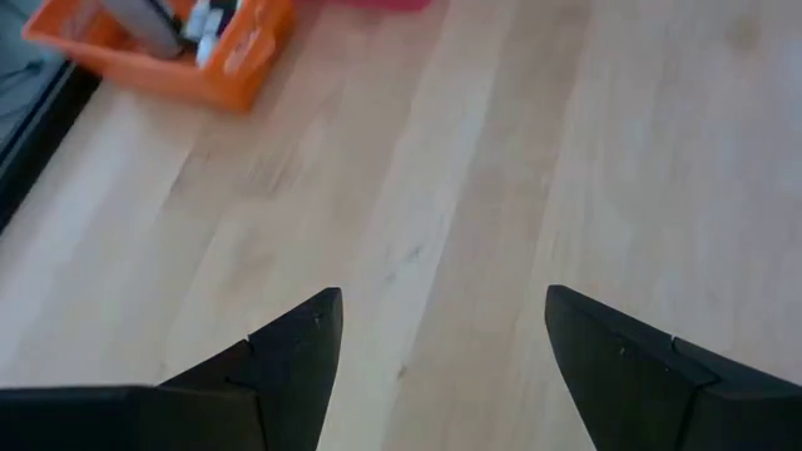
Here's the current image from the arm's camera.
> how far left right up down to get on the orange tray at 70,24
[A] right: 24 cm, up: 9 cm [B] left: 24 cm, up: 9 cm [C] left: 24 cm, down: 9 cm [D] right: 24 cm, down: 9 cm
B
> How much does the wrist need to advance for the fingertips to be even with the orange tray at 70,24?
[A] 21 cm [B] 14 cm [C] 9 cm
A
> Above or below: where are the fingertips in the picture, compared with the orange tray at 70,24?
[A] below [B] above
A
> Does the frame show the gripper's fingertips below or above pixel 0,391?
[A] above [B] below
A
